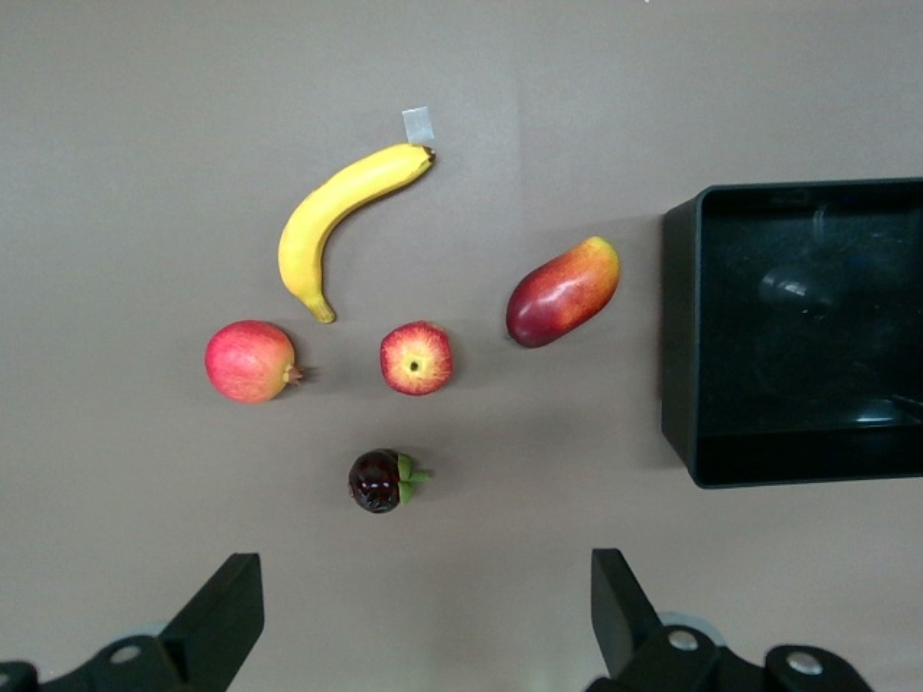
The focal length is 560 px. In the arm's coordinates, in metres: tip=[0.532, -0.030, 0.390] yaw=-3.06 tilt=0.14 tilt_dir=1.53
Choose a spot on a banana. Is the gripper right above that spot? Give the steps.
Banana: pixel (390, 169)
Where the gripper would land: (462, 326)
Error right in the image ≈ -0.059 m
Error up in the image ≈ 0.146 m
Image right, in the arm's axes = (cos(yaw), sin(yaw)) = (cos(-3.06), sin(-3.06)) = (-0.997, -0.082)
Image up, in the arm's axes = (-sin(yaw), cos(yaw)) = (0.082, -0.997)
Move = error right · image right + error up · image up = -0.059 · (-0.997, -0.082) + 0.146 · (0.082, -0.997) = (0.071, -0.141) m
Goal = tip + move = (0.532, -0.030) + (0.071, -0.141) = (0.603, -0.171) m
Distance to move = √(0.071² + (-0.141)²) = 0.158 m
Lined up (within 0.02 m)? 0.158 ≥ 0.02, so no
